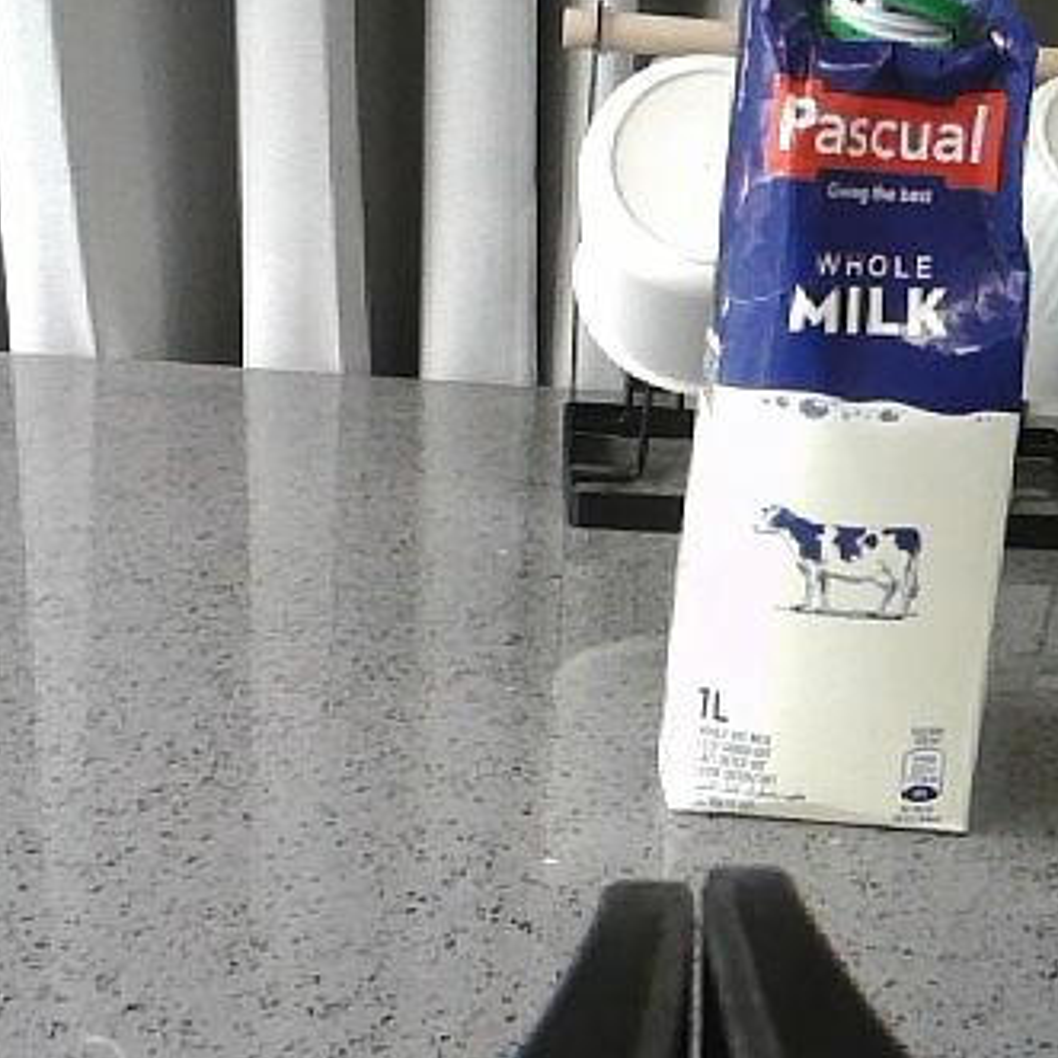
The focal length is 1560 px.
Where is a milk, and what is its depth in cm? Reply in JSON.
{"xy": [845, 429], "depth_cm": 33.5}
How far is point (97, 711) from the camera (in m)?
0.41
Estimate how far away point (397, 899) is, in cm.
33.5
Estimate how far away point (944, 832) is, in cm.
38.0
